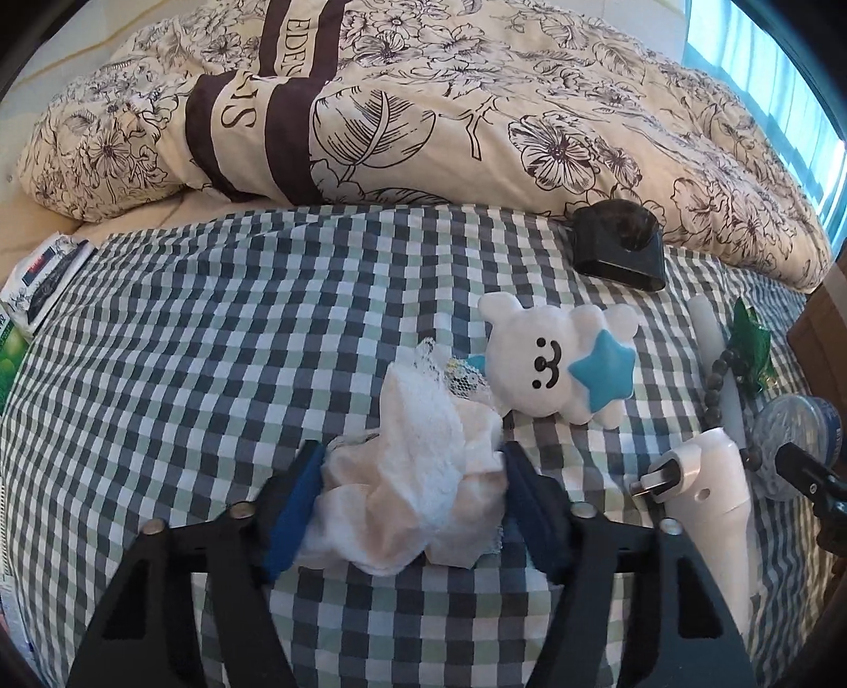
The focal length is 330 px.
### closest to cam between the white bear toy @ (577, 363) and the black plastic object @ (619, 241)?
The white bear toy.

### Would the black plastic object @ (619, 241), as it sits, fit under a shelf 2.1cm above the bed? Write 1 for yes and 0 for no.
0

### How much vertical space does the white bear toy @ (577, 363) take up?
4.6cm.

